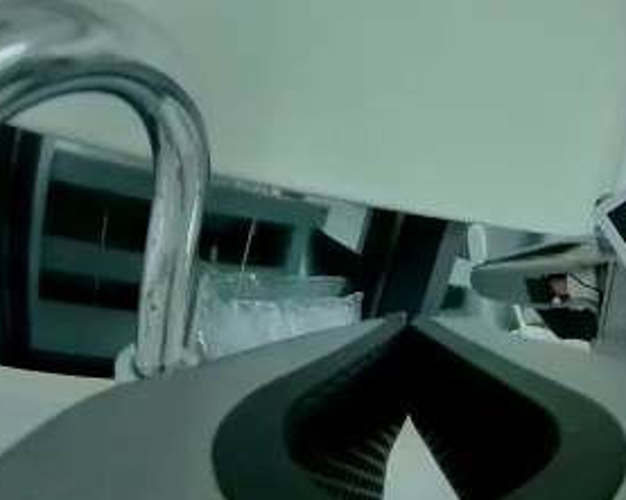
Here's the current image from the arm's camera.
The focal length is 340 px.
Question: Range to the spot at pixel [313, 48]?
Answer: ~0.372 meters

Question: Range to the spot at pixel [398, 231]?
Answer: ~0.775 meters

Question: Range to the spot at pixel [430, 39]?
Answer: ~0.424 meters

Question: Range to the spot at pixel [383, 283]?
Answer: ~0.819 meters

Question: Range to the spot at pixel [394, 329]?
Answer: ~0.106 meters

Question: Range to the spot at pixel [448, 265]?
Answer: ~0.684 meters

